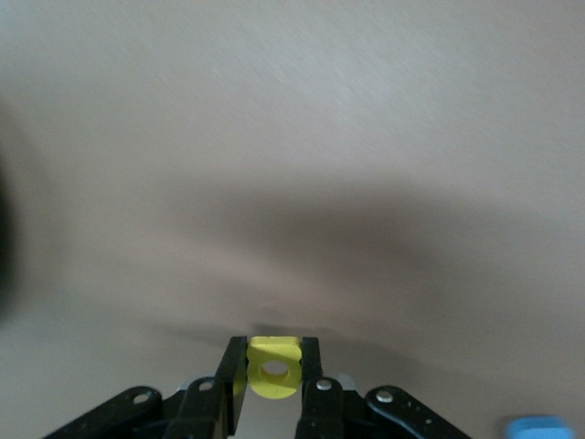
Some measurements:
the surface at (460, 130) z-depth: 5.7 in
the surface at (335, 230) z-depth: 6.4 in
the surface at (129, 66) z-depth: 6.3 in
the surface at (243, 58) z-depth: 6.0 in
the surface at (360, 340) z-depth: 6.7 in
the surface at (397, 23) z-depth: 5.5 in
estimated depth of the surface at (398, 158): 5.9 in
